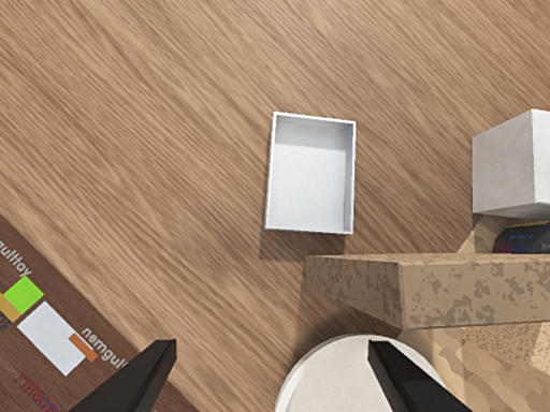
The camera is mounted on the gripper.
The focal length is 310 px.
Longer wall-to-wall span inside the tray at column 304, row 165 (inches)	2.9
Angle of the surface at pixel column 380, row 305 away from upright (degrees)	0
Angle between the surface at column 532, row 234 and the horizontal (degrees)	89
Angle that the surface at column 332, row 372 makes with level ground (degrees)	0
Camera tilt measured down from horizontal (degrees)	79
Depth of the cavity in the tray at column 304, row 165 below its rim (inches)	0.4
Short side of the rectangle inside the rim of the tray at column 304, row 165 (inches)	2.1
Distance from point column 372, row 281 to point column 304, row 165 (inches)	4.7
